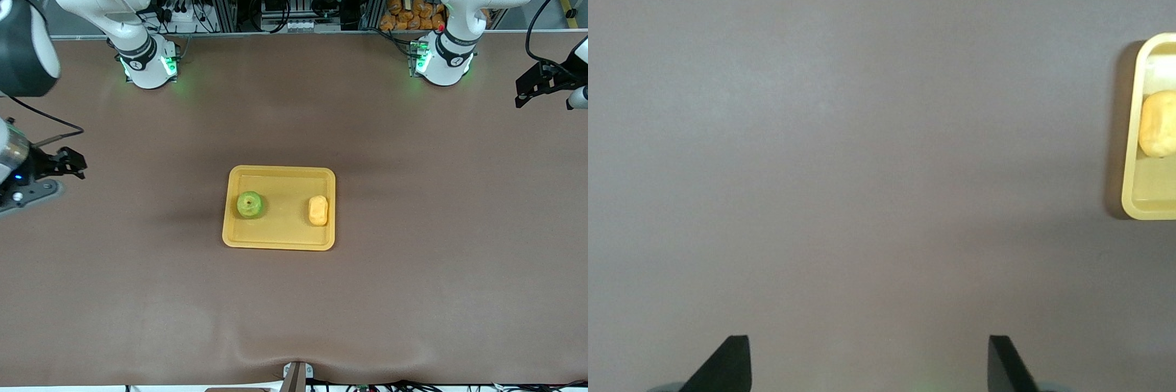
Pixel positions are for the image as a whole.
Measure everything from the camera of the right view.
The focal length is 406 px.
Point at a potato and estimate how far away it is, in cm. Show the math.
Location: (1163, 124)
Endpoints: (1160, 157), (1169, 90)
Apparent size = √((1169 − 1160)² + (157 − 90)²) = 68 px
Physical size ≈ 9.3 cm
Depth = focal length × physical size / apparent size = 406 × 9.3 / 68 = 55.5 cm
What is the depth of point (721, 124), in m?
0.617
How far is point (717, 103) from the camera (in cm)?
61.0
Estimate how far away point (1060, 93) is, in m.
0.594
